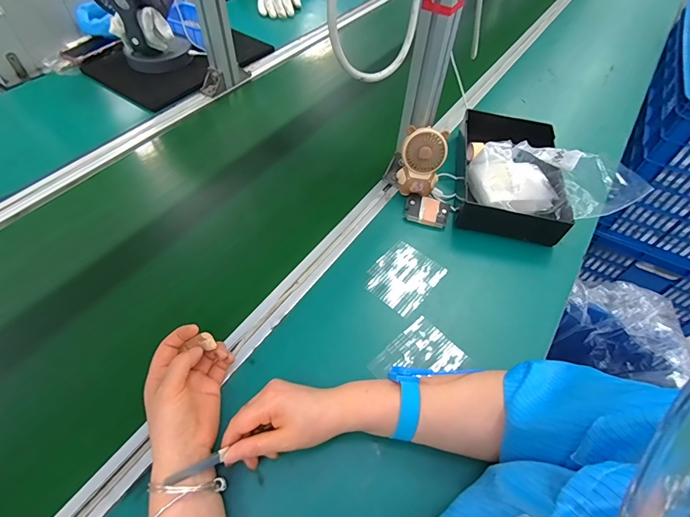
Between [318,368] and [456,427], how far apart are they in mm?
169

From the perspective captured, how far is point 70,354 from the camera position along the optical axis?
53.1cm

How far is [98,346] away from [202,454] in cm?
31.2

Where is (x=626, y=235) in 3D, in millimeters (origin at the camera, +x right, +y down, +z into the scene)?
(771, -62, 1035)

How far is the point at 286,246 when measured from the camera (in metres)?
0.78

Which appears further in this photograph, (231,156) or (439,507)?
(231,156)

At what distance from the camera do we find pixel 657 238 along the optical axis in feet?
3.32

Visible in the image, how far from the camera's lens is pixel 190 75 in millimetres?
797

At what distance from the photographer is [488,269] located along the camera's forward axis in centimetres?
56.1

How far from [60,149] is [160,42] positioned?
1.176 feet

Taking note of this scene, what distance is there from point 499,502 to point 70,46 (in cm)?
111.2

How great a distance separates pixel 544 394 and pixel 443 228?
303 millimetres

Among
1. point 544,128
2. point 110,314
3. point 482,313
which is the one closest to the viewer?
point 482,313

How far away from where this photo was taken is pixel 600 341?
70.0cm

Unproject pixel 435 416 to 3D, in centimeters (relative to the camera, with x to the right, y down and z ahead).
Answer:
(9.2, 16.0, 38.3)

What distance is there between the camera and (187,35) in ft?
2.69

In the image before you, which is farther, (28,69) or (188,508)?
(28,69)

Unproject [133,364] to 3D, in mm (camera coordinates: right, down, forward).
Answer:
(-321, 161, 575)

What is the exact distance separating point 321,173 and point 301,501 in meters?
0.56

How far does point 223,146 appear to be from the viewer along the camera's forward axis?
712 millimetres

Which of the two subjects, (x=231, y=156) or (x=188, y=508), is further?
(x=231, y=156)

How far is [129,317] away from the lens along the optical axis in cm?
61.4

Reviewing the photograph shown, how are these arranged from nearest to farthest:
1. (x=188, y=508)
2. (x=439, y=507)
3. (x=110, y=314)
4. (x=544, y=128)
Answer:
1. (x=188, y=508)
2. (x=439, y=507)
3. (x=110, y=314)
4. (x=544, y=128)
